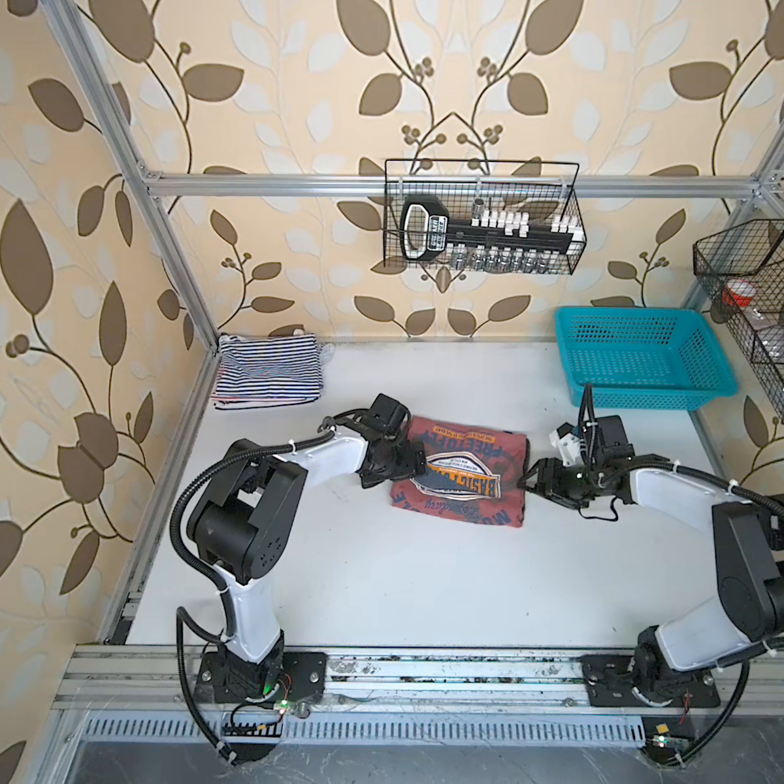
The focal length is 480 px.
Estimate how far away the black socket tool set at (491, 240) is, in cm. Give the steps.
Opposite edges: (489, 272), (493, 209)
Actual span ≈ 11.7 cm
Span in the image = √((493 − 489)² + (272 − 209)²) = 63 px
Depth = focal length × actual span / span in the image = 480 × 11.7 / 63 = 89.1 cm
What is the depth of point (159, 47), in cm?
77.7
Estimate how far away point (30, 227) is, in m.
0.696
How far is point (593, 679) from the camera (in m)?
0.752
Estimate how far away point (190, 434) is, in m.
1.078
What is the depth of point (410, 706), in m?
0.734
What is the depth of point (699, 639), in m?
0.581
